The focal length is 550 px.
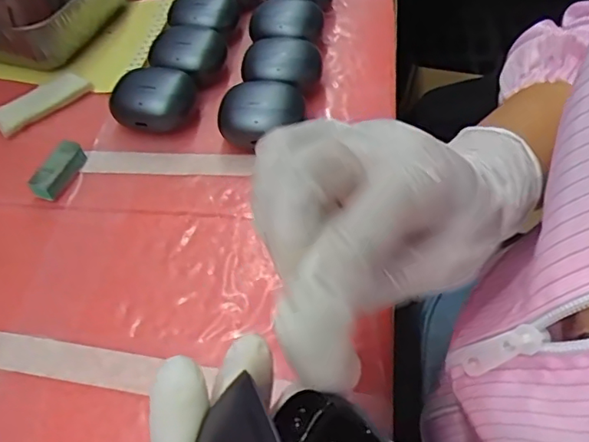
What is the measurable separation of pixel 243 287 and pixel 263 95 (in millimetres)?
129

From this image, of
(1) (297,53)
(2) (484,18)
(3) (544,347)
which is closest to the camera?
(3) (544,347)

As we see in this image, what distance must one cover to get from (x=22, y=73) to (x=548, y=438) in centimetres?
42.5

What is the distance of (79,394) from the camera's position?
26.8 cm

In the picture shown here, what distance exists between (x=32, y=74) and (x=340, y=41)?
24.1cm

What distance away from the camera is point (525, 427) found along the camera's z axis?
0.18m

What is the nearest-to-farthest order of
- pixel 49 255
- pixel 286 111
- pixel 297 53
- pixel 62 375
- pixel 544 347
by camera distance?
pixel 544 347
pixel 62 375
pixel 49 255
pixel 286 111
pixel 297 53

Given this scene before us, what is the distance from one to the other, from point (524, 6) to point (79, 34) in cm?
124.4

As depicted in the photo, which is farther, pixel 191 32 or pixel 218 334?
pixel 191 32

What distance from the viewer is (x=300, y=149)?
0.19m

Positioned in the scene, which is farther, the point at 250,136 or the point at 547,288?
the point at 250,136

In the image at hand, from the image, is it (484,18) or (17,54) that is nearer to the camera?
(17,54)

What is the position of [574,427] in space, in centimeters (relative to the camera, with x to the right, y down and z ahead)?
(8.7, 6.4, 17.0)

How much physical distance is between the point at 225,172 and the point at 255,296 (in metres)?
0.10

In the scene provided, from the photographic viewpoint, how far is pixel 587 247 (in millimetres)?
177

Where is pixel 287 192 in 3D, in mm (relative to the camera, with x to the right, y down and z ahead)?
(-2, -9, 182)

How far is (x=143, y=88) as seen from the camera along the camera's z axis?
36.0cm

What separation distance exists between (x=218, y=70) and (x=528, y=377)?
0.990 ft

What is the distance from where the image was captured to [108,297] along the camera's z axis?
0.989ft

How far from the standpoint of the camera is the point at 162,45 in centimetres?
38.9

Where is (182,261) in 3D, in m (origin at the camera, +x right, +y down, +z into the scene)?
(-0.064, 0.023, 0.312)

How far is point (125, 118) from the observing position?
372 mm

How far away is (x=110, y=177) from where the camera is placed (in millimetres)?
358
